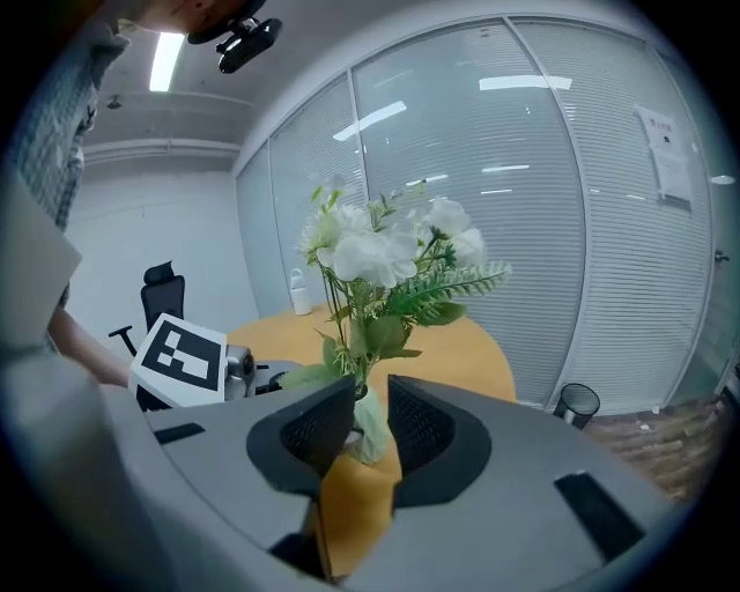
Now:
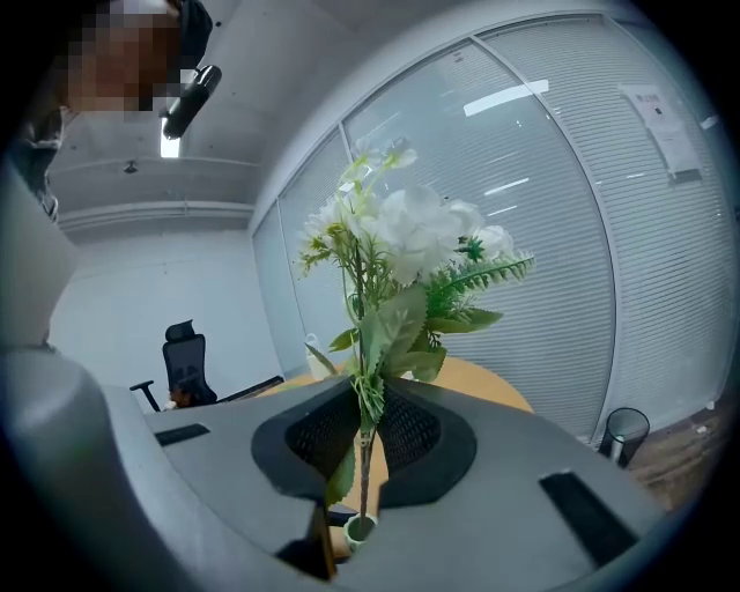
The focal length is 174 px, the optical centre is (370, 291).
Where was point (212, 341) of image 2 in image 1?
[189, 283]
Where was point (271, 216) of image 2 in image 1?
[259, 158]
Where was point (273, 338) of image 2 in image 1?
[251, 285]
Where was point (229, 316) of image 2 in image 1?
[207, 261]
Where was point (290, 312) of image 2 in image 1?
[271, 258]
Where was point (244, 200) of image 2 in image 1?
[231, 140]
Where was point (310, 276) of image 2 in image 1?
[295, 221]
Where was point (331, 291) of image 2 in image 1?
hidden
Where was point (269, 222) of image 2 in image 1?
[257, 164]
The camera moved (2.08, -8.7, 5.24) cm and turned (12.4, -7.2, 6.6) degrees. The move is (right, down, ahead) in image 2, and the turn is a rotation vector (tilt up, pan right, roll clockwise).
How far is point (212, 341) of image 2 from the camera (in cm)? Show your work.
Same point in image 1: (189, 283)
Lens distortion: too large to triangulate
Estimated depth ≈ 180.6 cm
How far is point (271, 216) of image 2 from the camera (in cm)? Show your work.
Same point in image 1: (259, 158)
Lens distortion: too large to triangulate
Estimated depth ≈ 184.3 cm
